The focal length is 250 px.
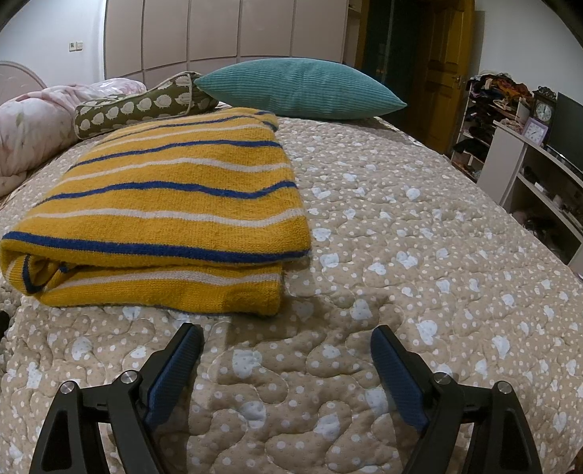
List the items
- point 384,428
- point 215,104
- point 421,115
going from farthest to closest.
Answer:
point 421,115 > point 215,104 > point 384,428

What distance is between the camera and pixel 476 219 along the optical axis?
207mm

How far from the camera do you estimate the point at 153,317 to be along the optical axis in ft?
0.348

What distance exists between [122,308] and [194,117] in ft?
0.546

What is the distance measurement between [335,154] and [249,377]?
280 mm

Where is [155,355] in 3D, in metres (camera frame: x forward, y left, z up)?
(0.075, 0.053, -0.044)

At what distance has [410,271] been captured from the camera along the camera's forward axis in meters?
0.146

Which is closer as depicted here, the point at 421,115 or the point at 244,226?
the point at 244,226

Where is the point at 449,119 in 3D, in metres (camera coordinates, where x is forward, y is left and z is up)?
(1.884, -1.595, 1.236)

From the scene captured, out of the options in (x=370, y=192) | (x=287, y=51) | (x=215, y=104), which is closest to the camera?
(x=370, y=192)

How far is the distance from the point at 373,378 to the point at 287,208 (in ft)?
0.306

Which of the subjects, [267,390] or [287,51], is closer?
[267,390]

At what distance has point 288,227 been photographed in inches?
4.64

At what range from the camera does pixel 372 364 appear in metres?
0.100

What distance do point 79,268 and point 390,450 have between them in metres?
0.181

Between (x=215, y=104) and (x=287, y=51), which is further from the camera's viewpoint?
(x=287, y=51)

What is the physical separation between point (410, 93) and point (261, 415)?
11.359 feet

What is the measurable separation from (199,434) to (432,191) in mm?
274

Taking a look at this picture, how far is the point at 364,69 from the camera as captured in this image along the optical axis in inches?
92.24

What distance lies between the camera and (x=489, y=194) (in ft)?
3.889

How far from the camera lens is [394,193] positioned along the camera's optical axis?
0.221m

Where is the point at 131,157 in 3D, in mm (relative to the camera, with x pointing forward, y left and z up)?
(136, 109, 58)

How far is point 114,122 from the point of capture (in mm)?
439
